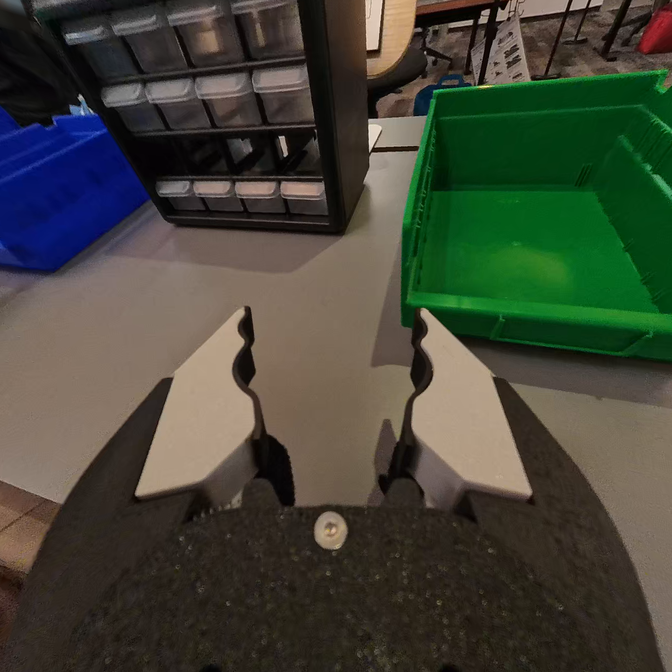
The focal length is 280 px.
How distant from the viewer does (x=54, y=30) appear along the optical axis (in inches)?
10.03

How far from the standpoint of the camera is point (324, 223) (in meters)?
0.332

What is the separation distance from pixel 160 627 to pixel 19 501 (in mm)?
258

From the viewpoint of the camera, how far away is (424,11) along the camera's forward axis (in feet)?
5.123

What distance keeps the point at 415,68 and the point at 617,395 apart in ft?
5.595

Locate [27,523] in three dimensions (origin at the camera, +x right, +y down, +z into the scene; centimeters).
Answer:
(-20.1, 12.2, 18.4)

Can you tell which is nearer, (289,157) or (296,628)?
(296,628)

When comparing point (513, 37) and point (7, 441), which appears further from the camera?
point (513, 37)

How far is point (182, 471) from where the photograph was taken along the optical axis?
6.3cm

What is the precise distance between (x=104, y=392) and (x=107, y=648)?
26.4cm

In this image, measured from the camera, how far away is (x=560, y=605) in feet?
0.136

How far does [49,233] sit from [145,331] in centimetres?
22.7

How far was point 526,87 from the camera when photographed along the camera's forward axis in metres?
0.300

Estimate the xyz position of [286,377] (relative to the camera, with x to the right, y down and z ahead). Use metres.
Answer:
(-0.040, 0.034, 0.229)

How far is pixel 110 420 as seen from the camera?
223mm

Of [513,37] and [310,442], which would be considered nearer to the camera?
[310,442]

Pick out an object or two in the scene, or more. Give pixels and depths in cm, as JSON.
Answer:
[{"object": "green bin", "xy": [538, 327], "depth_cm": 18.0}, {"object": "black cabinet", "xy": [338, 109], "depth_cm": 26.2}]

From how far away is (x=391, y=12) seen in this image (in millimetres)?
349
